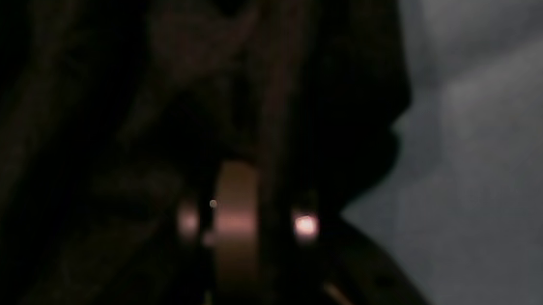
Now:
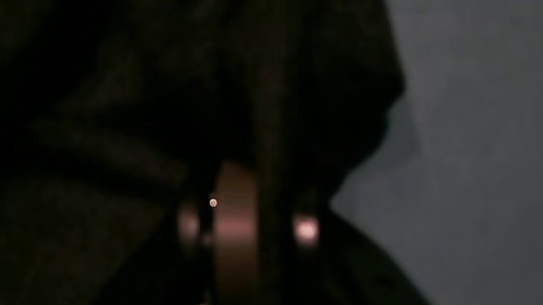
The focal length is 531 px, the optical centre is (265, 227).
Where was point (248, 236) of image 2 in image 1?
moved
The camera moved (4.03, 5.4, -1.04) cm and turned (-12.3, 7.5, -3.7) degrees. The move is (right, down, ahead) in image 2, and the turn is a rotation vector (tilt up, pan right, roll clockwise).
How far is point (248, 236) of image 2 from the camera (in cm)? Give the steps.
Match in image 1: it moved, so can't triangulate
Depth ~ 9.4 cm
